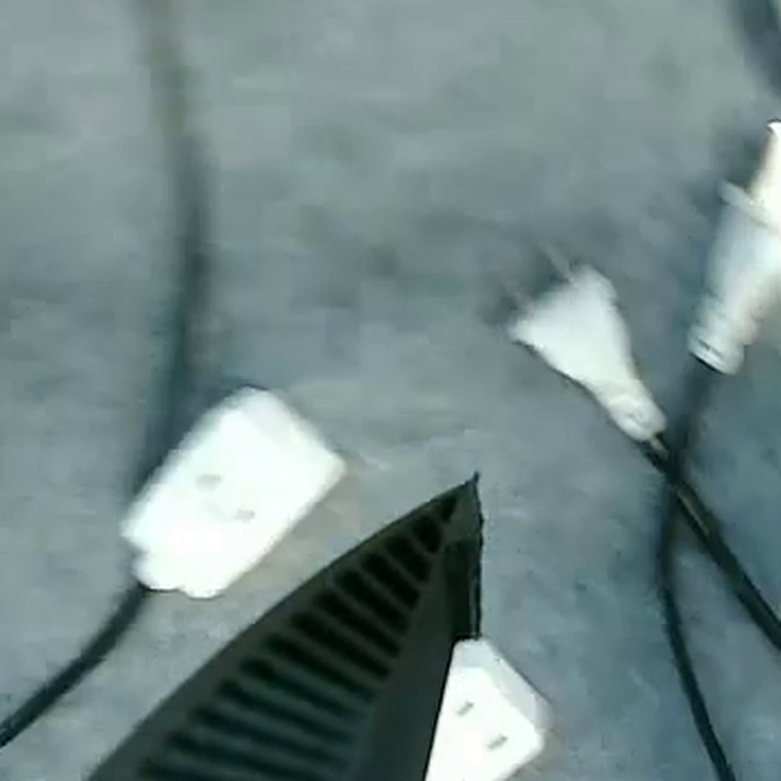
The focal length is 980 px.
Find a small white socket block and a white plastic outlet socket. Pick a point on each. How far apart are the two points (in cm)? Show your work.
Small white socket block: at (494, 718), depth ≈ 25.9 cm
White plastic outlet socket: at (245, 476), depth ≈ 25.2 cm
Difference across the image ≈ 9.0 cm
Depth difference = 25.9 - 25.2 = 0.7 cm
Total distance = √(difference across the image² + depth difference²) = √(9.0² + 0.7²) = 9.0 cm
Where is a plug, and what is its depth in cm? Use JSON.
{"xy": [769, 236], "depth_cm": 23.4}
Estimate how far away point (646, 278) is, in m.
0.241
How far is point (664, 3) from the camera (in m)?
0.231
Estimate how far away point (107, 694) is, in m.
0.273
